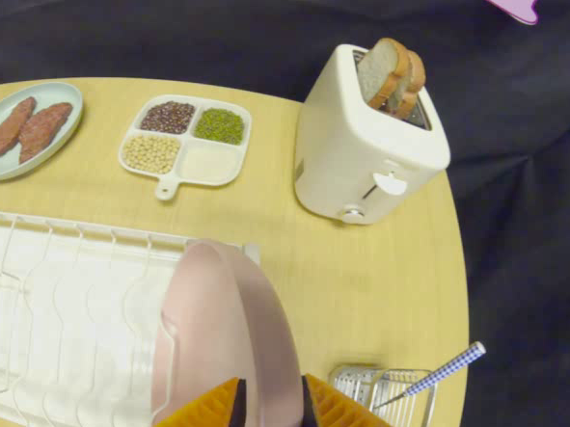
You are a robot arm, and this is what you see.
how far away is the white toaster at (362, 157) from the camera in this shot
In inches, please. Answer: 11.2
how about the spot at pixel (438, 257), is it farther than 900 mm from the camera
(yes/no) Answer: no
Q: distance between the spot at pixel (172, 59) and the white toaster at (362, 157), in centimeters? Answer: 40.8
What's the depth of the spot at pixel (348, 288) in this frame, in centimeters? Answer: 36.6
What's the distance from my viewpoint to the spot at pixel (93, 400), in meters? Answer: 0.211
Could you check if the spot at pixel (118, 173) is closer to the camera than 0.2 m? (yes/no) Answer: no
